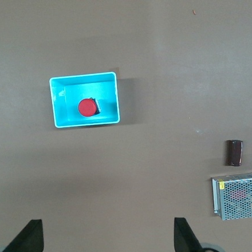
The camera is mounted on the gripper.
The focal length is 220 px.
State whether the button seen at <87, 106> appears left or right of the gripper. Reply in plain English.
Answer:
Left!
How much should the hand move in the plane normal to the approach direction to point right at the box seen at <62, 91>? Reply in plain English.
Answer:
137 millimetres left and 145 millimetres up to line up with the box seen at <62, 91>.
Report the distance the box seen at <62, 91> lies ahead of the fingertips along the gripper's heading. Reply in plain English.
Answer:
Roughly 383 millimetres ahead of the tips.
